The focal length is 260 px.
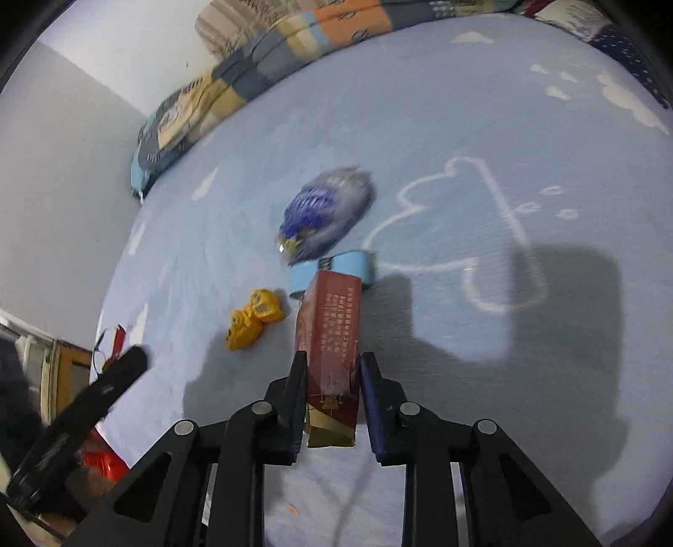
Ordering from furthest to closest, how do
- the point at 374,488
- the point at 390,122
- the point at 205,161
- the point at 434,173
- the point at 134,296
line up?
the point at 205,161 > the point at 134,296 > the point at 390,122 > the point at 434,173 > the point at 374,488

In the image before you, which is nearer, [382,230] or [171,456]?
[171,456]

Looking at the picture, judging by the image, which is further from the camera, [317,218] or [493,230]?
[317,218]

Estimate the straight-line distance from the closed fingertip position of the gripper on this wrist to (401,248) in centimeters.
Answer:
8.4

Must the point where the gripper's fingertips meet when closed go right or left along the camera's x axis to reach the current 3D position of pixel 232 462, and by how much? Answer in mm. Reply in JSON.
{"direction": "left", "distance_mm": 26}

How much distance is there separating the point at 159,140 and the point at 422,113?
2.613 feet

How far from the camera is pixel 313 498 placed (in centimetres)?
12.7

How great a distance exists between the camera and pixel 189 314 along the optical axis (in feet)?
0.86

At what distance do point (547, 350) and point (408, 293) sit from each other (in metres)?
0.09

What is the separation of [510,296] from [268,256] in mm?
190

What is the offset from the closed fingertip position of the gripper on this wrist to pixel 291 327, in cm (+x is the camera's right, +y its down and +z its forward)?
(-2.9, -1.1, 5.3)

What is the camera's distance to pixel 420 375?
12.8 cm

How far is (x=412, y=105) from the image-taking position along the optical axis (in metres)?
0.21

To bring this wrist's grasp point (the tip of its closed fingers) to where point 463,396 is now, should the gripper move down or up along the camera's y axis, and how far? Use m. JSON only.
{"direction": "down", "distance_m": 0.018}

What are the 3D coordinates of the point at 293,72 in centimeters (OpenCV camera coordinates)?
(-9.4, -56.3, 48.2)

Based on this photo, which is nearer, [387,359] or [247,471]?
[247,471]

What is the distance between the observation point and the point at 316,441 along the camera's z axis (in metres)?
0.10

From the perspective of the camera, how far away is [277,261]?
214 mm

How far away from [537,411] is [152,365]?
15.62 inches

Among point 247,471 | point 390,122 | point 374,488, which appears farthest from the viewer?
point 390,122

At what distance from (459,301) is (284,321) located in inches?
4.76

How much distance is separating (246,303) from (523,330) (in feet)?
0.68

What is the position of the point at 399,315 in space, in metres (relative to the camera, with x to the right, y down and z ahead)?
(0.040, 0.015, 0.147)

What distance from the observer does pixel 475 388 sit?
11.1 cm

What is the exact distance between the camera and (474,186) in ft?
0.49

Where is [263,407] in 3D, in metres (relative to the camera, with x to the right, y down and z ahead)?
(-0.022, 0.039, 0.077)

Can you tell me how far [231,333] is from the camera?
19.0 centimetres
